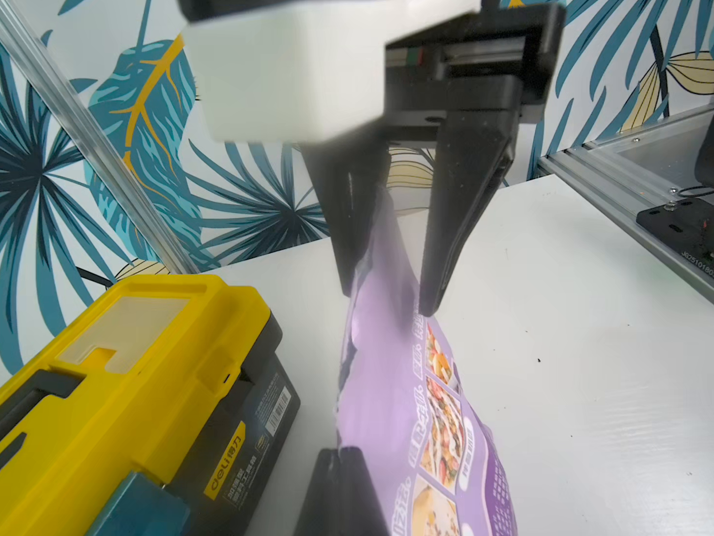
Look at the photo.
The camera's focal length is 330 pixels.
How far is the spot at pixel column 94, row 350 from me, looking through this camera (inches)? 9.7 in.
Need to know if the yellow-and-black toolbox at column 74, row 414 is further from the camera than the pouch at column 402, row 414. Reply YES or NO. YES.
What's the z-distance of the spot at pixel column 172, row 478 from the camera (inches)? 8.0 in.
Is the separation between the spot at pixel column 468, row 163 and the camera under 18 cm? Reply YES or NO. YES.
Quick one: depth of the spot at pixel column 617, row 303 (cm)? 36.6 cm.
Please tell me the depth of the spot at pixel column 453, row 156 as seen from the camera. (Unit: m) 0.118 m.
